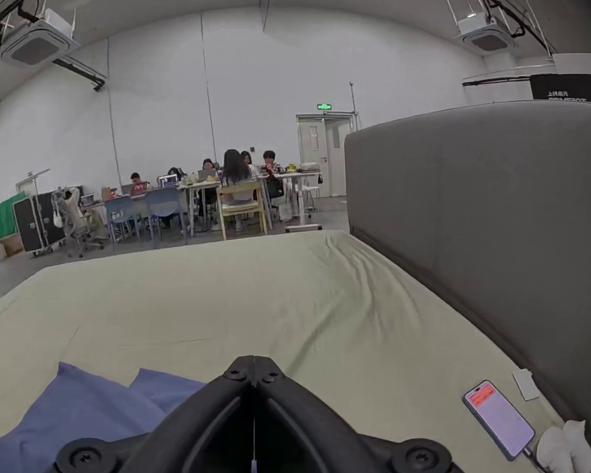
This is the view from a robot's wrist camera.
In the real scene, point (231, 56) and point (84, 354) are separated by 664.0 centimetres, point to point.
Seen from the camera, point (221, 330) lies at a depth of 53.2 centimetres.
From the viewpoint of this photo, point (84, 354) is 39.0 centimetres away.
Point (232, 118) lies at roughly 533.9 centimetres from the camera.
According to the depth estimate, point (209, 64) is 481.3 centimetres from the camera.
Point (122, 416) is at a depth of 26.0 centimetres.
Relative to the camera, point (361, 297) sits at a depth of 65.3 centimetres.
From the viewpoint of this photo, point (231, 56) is 488.0 centimetres away.
